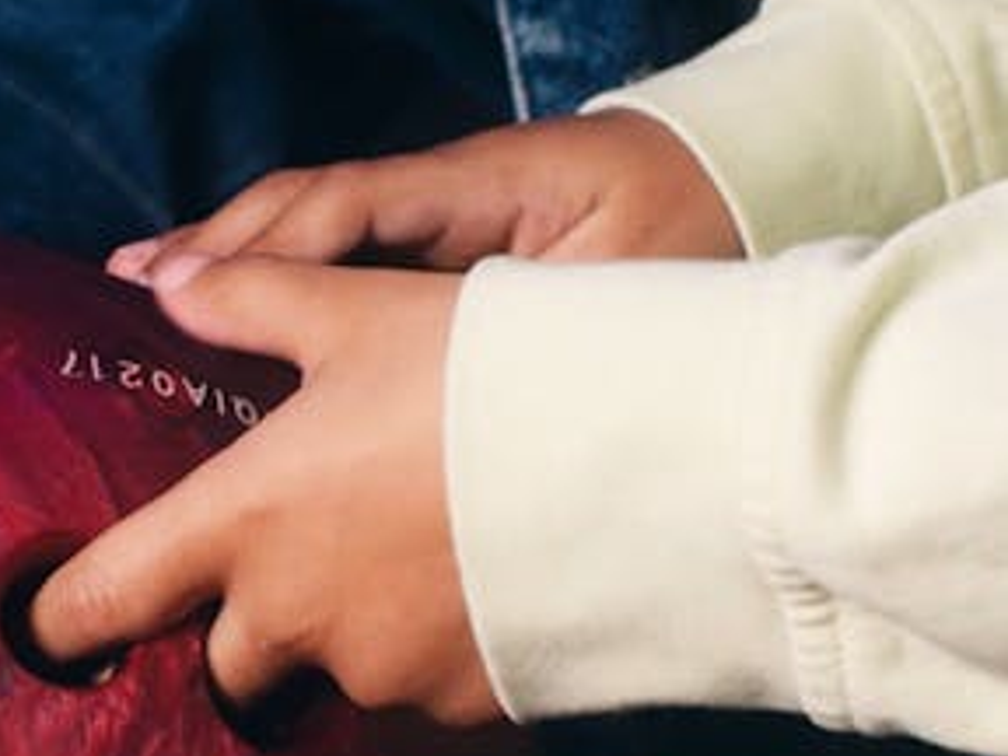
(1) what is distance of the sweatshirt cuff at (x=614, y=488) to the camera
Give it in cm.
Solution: 73.7 centimeters, roughly.
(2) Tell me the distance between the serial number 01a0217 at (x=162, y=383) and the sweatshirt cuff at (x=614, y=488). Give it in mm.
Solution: It comes to 79 millimeters.
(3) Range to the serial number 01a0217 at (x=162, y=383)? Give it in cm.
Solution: Close to 76.8 centimeters.
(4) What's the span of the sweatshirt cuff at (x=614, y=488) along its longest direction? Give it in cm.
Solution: Around 7.0 centimeters long.
